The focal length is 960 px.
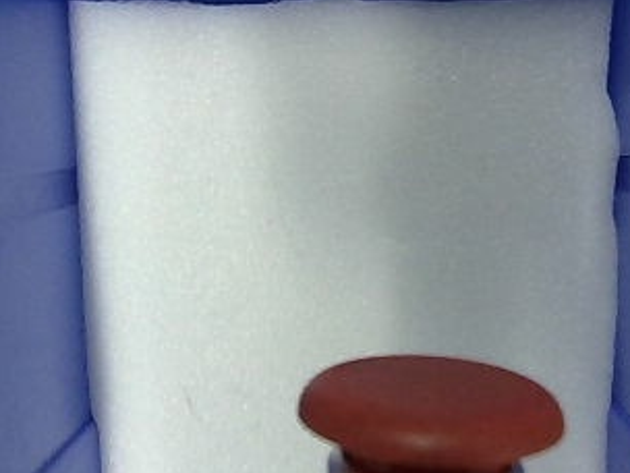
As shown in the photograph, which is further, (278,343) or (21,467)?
(278,343)

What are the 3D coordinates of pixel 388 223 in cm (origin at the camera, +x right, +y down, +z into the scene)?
(2.4, -0.4, 31.1)

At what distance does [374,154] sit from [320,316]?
0.056 m

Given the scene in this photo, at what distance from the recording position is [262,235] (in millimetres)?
314

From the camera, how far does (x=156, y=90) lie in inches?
12.17

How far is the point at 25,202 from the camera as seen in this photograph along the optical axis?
276 millimetres

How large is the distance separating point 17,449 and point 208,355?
2.84 inches

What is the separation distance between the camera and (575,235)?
12.09 inches

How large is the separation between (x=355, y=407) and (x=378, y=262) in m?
0.166

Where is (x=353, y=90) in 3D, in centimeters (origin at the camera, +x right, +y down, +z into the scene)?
(1.2, -4.7, 30.6)

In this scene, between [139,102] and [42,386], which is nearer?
[42,386]

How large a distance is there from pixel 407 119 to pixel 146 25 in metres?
0.088

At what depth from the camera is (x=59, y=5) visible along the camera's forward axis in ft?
0.979

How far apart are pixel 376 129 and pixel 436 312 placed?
0.206ft

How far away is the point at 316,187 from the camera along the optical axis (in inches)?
12.23

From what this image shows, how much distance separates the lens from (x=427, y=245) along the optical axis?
311mm

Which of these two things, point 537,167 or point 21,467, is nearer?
point 21,467

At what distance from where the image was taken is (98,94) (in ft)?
1.018

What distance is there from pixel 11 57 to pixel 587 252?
0.603ft

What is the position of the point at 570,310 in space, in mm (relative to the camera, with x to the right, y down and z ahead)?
(84, 24, 311)

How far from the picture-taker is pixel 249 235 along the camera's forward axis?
0.314 metres
